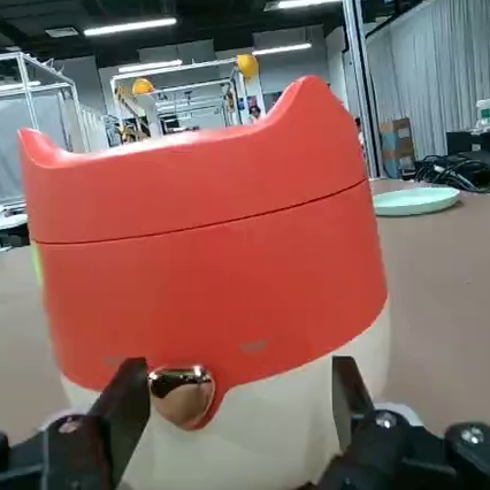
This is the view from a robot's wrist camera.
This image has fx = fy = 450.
Is the small shiny knob at (180, 390) on the gripper's line, within 1 cm? True or false?
=> False
Robot, how far forward along the gripper's pointing direction is the small shiny knob at (180, 390) from your fingertips? I need it in cm.
=> Around 0.6 cm
